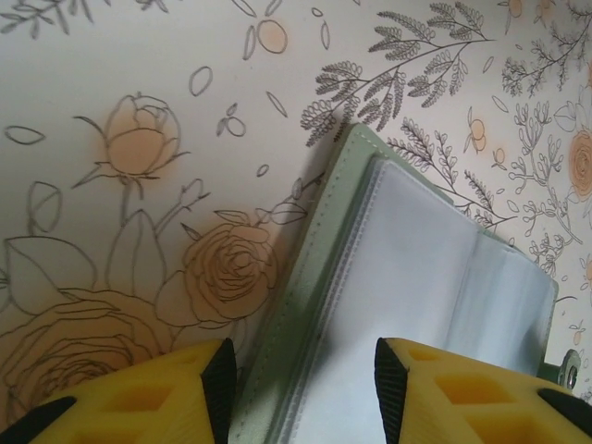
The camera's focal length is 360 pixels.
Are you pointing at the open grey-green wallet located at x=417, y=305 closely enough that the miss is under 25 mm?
No.
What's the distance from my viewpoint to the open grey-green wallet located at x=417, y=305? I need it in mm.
Approximately 129 mm.
